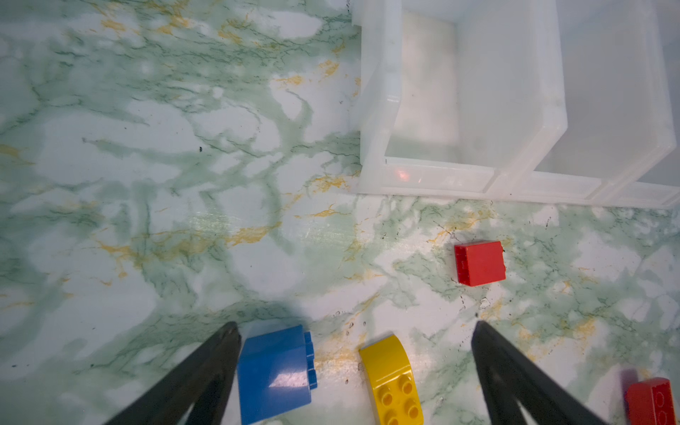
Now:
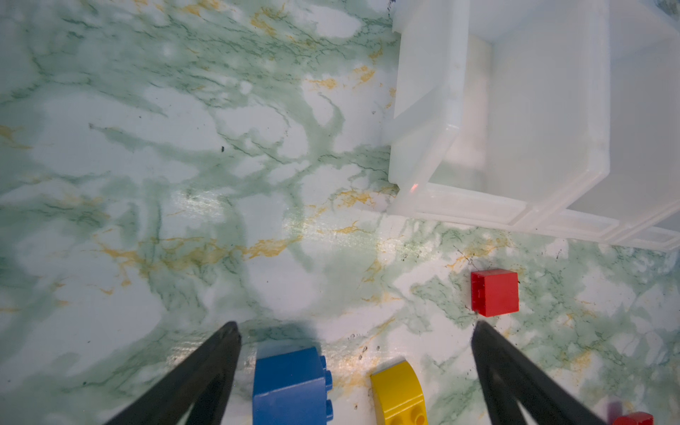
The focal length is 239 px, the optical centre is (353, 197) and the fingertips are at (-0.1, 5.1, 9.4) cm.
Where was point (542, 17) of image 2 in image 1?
out of view
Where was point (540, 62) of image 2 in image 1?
[496, 33]
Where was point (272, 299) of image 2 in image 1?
[257, 282]
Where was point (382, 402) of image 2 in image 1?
[370, 373]
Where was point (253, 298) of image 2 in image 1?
[239, 282]
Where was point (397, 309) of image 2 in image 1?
[380, 285]
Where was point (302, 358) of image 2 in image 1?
[289, 336]
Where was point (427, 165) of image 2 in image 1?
[378, 138]
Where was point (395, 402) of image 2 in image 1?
[382, 373]
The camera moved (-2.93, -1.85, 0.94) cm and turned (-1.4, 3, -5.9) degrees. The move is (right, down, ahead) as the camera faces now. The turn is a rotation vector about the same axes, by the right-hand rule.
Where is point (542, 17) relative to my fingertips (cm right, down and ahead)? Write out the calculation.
Match in image 1: out of view, so can't triangulate
Depth ≈ 19.1 cm
Right of the camera ≈ 15.1 cm
Down from the camera ≈ -13.5 cm
From the fingertips = (right, down, depth) − fingertips = (15.1, -13.5, 19.1) − (-0.1, 5.1, 9.4) = (15.2, -18.6, 9.7) cm
If I closed now, would that point be between the fingertips? no
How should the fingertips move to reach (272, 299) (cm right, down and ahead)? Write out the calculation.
Match in image 1: (257, 282)
Lens distortion: small
Without the rotation = (257, 282) rotated by (1.4, -3, 5.9) degrees = (235, 266)
Shift in x = 235 − 272 = -37 px
Pixels from centre = 235 − 353 = -118 px
Depth = (focal length × move right − pixels from centre × move ahead) / shift = (239 × (-2.93) − (-118) × 0.94) / (-37) = (-700.27 − (-110.92)) / (-37) = -589.35 / (-37) = 15.9 cm
Right of the camera ≈ -5.4 cm
Down from the camera ≈ 6.4 cm
From the fingertips = (right, down, depth) − fingertips = (-5.4, 6.4, 15.9) − (-0.1, 5.1, 9.4) = (-5.3, 1.3, 6.5) cm
If I closed now, would that point be between the fingertips? no
